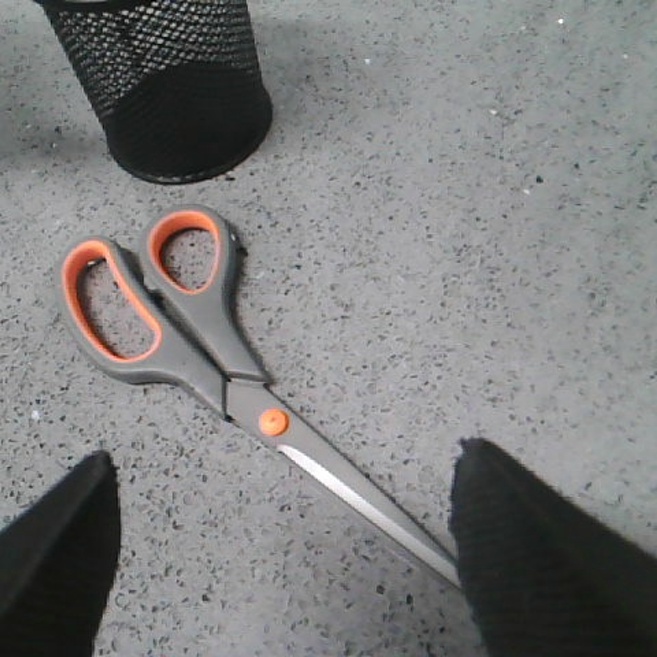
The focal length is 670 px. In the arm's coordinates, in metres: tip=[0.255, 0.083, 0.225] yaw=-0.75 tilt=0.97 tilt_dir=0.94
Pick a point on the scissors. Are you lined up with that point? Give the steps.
Scissors: pixel (197, 352)
Spot straight below the gripper: (359, 617)
Gap right in the picture ≈ -0.053 m
Gap up in the picture ≈ 0.093 m
Picture right, in the arm's axes = (cos(yaw), sin(yaw)) = (cos(-0.75), sin(-0.75)) = (0.732, -0.682)
Picture up, in the arm's axes = (-sin(yaw), cos(yaw)) = (0.682, 0.732)
Move = gap right × picture right + gap up × picture up = -0.053 × (0.732, -0.682) + 0.093 × (0.682, 0.732) = (0.025, 0.104) m
New position = tip + move = (0.255, 0.083) + (0.025, 0.104) = (0.280, 0.187) m
Distance to move = √(0.025² + 0.104²) = 0.107 m
Lined up (within 0.02 m)? 0.107 ≥ 0.02, so no
